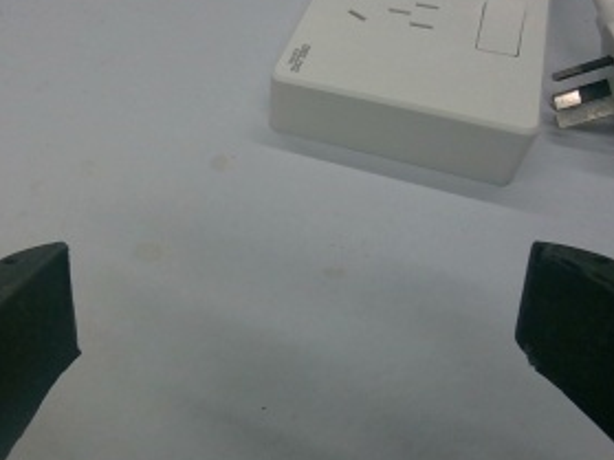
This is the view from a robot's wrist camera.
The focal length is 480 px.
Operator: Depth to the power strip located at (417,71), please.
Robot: 6.4 in.
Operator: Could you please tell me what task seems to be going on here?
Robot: The gripper may be getting ready to plug something in or unplug it, though the photo doesn't make this certain.
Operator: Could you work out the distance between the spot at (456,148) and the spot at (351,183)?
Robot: 1.4 in.
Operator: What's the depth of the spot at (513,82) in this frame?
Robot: 6.3 in.
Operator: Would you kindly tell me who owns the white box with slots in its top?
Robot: Sorry, I can't tell from the photo.
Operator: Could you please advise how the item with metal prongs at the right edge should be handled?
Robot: Hold its body, not the metal prongs.
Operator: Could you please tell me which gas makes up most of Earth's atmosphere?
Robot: Nitrogen.
